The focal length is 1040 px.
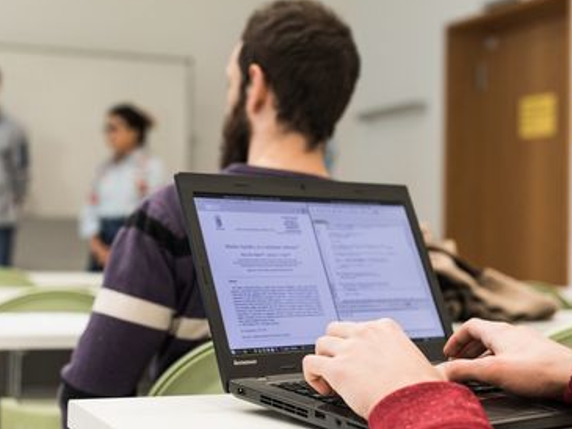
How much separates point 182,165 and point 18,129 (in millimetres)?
1032

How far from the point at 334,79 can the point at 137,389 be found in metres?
0.54

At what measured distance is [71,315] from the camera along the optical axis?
205 centimetres

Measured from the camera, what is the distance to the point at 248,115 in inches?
62.2

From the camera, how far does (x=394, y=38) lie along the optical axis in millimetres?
6300

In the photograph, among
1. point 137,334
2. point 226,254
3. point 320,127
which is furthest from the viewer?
point 320,127

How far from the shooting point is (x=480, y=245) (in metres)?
5.72

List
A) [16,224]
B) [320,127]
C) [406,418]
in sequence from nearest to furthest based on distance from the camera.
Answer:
[406,418] → [320,127] → [16,224]

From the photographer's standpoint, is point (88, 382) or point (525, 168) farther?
point (525, 168)

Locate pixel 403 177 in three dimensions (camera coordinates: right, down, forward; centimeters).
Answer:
(70, -22, 631)

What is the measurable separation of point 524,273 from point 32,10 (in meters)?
3.13

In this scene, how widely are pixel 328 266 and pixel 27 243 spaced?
5.19 m

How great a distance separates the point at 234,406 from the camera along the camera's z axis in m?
0.91

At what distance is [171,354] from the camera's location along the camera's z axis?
1417 millimetres

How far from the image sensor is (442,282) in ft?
5.79

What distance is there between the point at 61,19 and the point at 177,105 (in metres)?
0.85

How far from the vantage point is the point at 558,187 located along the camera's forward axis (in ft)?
16.5

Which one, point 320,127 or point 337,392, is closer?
point 337,392

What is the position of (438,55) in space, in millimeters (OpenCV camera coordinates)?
(845, -888, 5854)

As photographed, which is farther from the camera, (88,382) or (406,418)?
(88,382)

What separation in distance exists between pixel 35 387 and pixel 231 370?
1134 mm

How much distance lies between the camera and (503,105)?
18.2 ft

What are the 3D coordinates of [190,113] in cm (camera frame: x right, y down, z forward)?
(-57, -60, 613)
